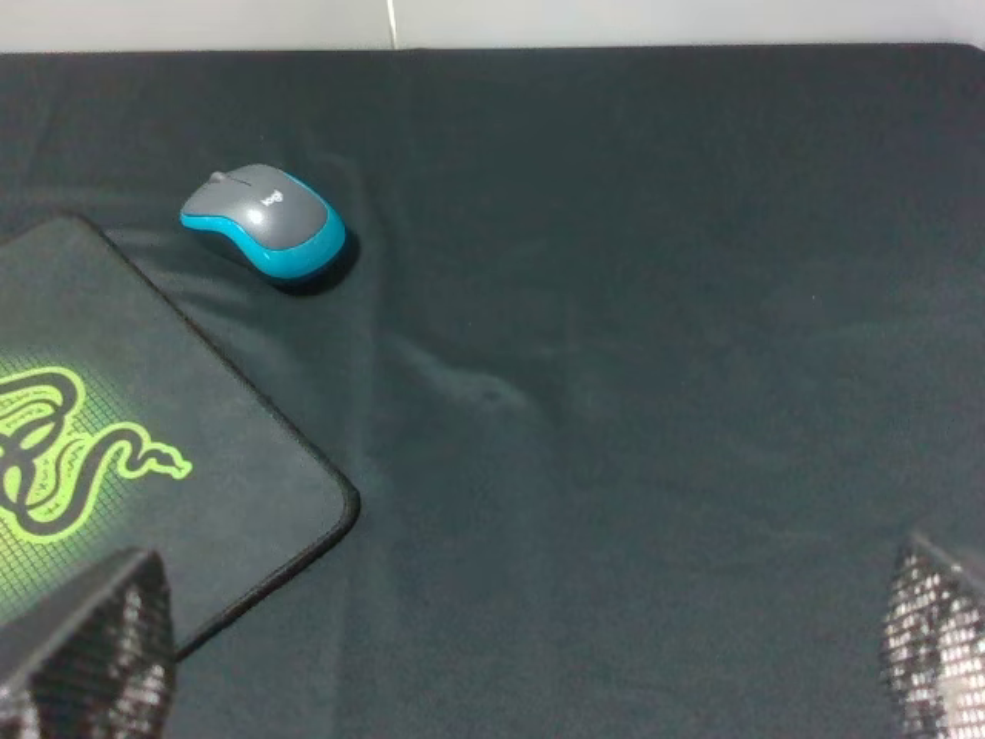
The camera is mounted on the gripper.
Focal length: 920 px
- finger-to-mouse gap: 37.7 centimetres
